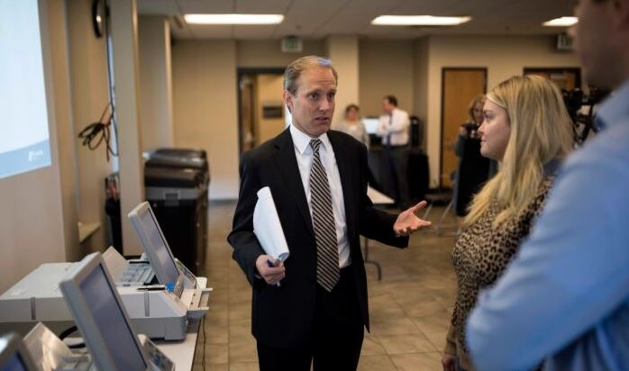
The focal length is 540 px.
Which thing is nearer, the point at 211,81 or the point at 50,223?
the point at 50,223

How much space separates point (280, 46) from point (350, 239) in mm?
7628

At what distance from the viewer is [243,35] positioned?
841 centimetres

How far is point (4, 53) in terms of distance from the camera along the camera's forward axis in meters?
2.16

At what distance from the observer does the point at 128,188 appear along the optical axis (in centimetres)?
402

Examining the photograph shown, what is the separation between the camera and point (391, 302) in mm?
4395

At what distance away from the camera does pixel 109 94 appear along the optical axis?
4.79 m

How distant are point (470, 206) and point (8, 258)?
1858 millimetres

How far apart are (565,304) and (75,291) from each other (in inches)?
34.3

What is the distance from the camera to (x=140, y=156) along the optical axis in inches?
160

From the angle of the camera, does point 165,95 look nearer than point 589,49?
No

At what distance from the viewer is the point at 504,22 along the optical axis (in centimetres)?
748

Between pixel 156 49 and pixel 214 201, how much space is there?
128 inches

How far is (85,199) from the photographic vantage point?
162 inches

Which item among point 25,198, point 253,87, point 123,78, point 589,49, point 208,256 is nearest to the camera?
point 589,49

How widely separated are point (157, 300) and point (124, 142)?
2.61 metres

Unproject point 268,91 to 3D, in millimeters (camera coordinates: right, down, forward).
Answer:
(-994, -2017, 11469)

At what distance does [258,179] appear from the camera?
1.73 m

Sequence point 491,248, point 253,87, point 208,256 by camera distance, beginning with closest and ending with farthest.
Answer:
point 491,248 → point 208,256 → point 253,87

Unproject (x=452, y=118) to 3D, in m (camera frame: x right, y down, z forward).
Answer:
(2.30, -1.12, 8.91)

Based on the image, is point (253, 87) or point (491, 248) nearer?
point (491, 248)

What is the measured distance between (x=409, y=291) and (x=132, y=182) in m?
2.47

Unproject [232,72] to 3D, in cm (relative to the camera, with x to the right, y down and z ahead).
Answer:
(-134, -186, 878)
